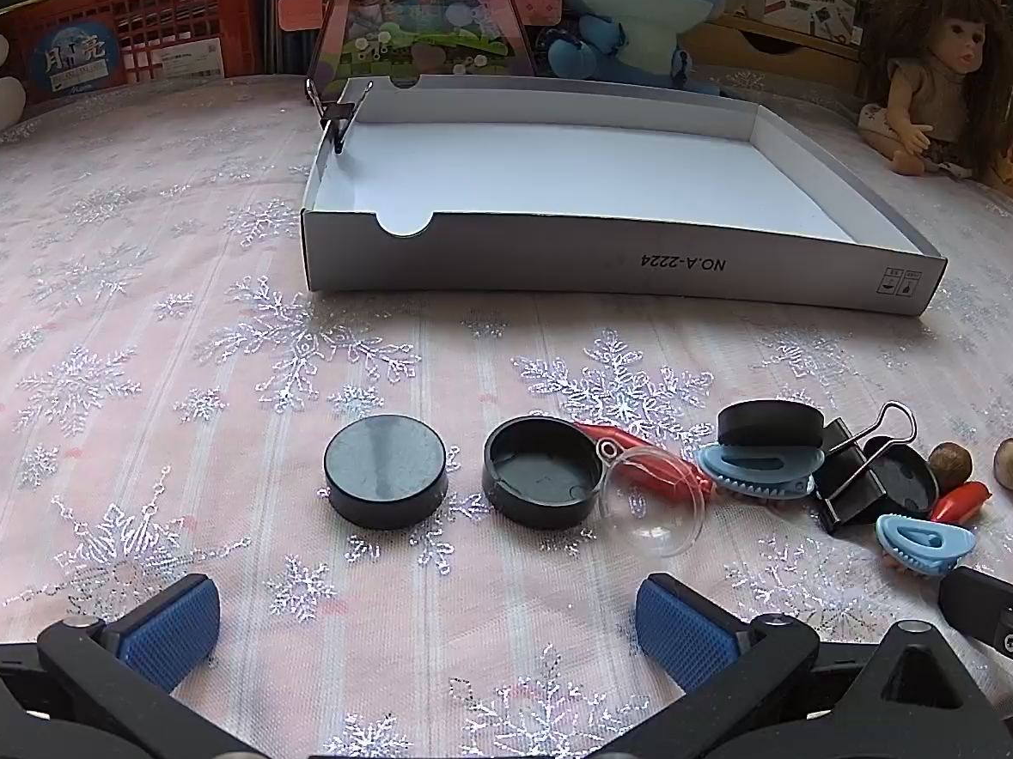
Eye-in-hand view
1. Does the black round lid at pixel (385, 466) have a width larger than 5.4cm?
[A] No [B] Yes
[A] No
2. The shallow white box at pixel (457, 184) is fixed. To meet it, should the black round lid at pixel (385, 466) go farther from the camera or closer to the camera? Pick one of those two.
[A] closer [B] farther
[B] farther
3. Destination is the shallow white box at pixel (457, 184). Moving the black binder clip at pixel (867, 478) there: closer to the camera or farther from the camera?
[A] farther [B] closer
[A] farther
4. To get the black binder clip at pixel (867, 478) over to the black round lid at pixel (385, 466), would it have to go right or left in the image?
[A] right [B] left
[B] left
